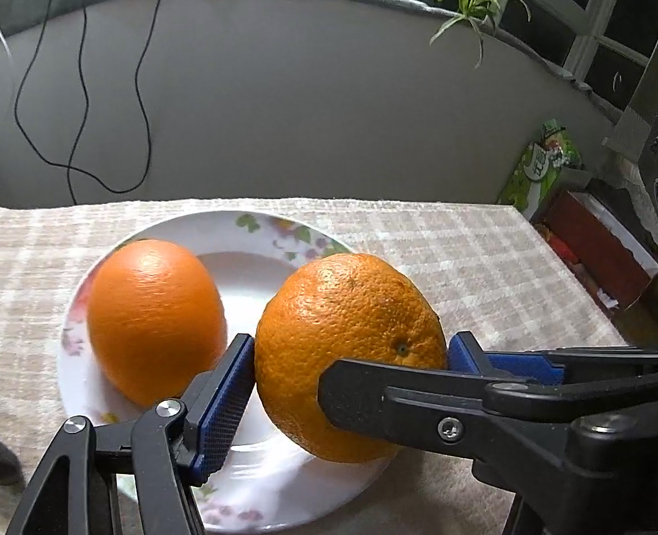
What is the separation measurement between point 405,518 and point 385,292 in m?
0.118

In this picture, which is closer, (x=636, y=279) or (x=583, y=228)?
(x=636, y=279)

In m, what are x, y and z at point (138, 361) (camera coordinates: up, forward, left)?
(-0.035, 0.111, 0.070)

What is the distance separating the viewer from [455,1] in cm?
41.4

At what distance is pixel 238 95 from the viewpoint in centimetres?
46.4

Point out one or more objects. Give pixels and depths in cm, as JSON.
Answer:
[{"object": "red box", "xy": [603, 244], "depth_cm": 59.4}, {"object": "plaid cloth", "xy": [473, 257], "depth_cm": 29.3}, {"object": "large orange", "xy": [350, 341], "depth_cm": 9.5}, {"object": "white flowered plate", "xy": [260, 264], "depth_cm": 21.0}]

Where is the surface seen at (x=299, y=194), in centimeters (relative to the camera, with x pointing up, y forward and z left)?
(13.5, 63.7, 5.7)

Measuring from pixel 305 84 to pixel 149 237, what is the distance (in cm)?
40.3

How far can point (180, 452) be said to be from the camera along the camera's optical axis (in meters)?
0.066

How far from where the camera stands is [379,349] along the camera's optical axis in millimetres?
97

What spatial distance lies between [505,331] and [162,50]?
0.522m

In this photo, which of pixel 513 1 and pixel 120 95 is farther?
pixel 513 1

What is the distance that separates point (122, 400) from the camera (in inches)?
5.09

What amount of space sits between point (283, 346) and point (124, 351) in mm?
65

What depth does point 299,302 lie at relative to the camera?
0.104m

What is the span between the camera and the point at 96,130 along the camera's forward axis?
1.334ft

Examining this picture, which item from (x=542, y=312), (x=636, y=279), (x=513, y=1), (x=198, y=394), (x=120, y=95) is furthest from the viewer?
(x=513, y=1)

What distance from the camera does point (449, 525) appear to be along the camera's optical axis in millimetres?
130
